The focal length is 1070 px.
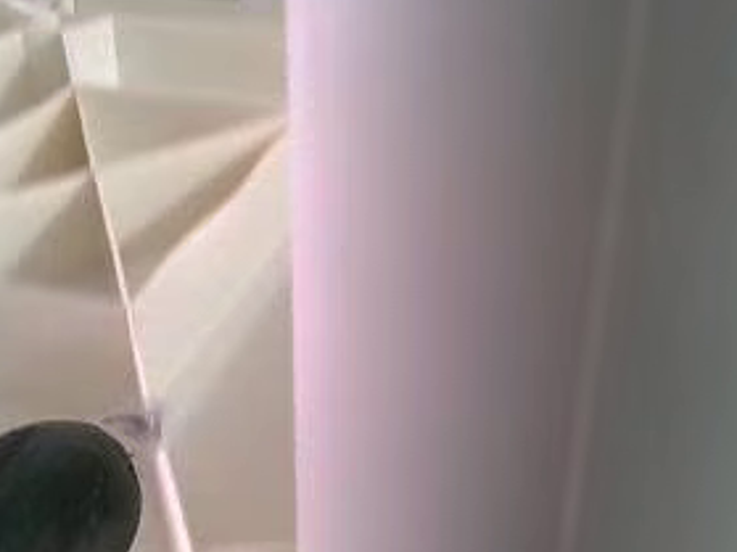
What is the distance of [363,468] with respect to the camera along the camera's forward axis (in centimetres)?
6.0

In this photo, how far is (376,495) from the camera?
0.059m

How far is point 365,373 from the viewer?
0.192 feet

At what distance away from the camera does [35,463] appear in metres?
0.081

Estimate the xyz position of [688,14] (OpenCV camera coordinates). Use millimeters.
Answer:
(14, -11, 47)

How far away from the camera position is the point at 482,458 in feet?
0.181

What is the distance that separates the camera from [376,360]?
58 mm

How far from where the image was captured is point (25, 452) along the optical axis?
82 mm

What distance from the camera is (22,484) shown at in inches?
3.06

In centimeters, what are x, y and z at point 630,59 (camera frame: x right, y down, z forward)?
(1.2, -1.0, 4.8)

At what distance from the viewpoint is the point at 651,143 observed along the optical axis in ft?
0.162
